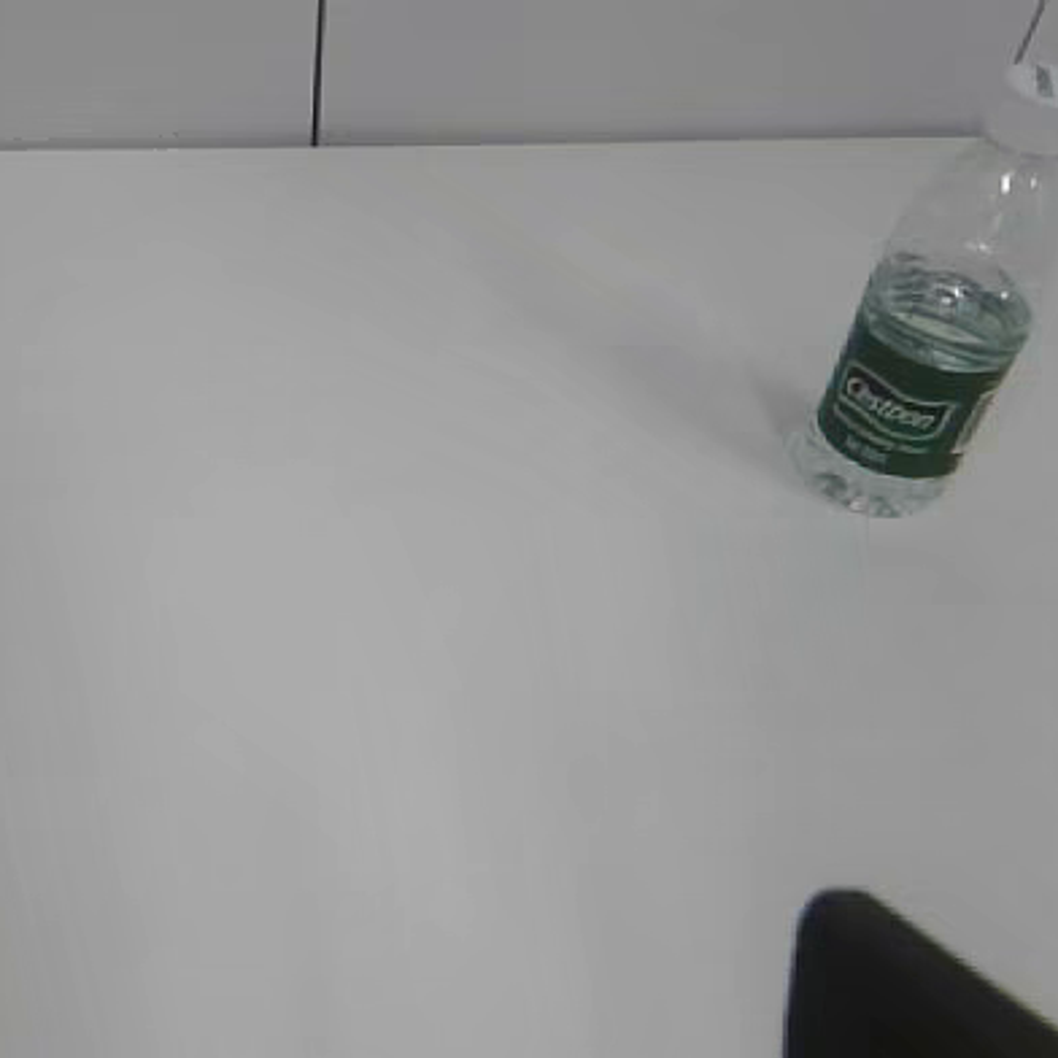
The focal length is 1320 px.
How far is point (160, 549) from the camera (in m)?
0.510
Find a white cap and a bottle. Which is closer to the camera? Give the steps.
White cap: pixel (1043, 109), depth ~ 43.2 cm
Bottle: pixel (964, 268), depth ~ 47.8 cm
Depths: 43.2 < 47.8
Answer: white cap
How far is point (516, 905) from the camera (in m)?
0.414
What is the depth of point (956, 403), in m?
0.497
